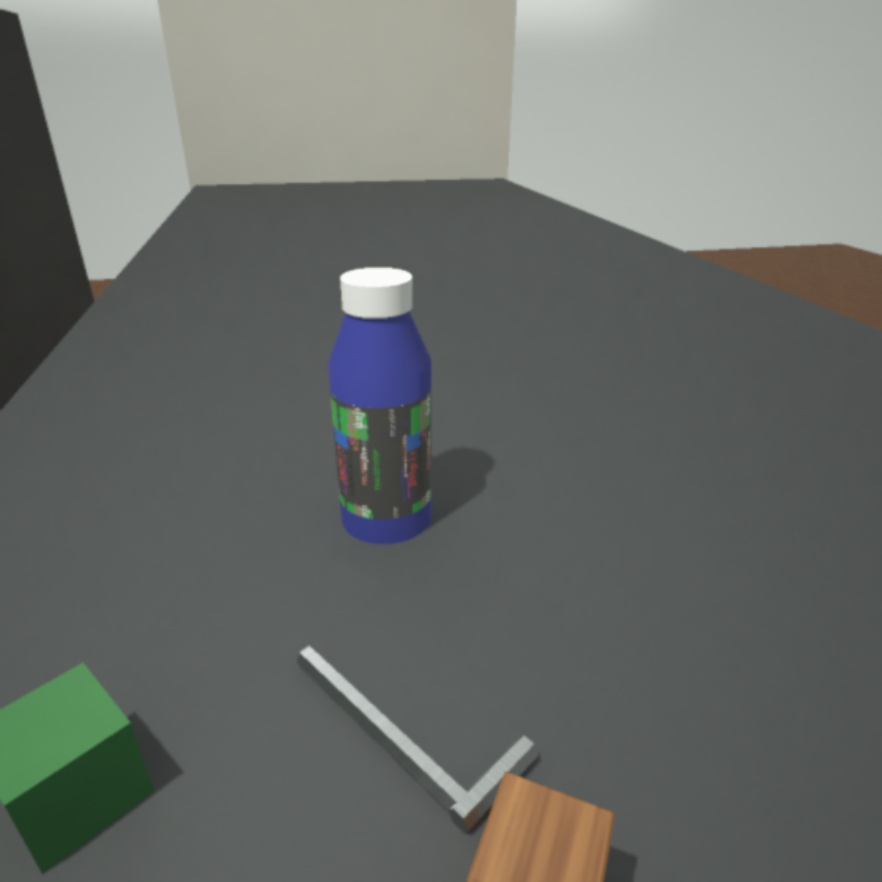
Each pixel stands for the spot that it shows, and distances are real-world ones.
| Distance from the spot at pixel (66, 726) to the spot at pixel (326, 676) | 82 millimetres |
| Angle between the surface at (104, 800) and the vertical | 0 deg |
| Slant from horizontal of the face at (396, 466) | 90 deg |
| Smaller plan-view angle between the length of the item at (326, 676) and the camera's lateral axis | 45 deg |
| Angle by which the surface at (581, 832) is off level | 0 deg |
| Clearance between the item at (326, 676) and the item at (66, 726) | 59 millimetres |
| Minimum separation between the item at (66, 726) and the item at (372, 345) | 130 millimetres |
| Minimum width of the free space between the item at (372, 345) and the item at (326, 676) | 72 millimetres |
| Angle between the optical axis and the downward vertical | 61 deg |
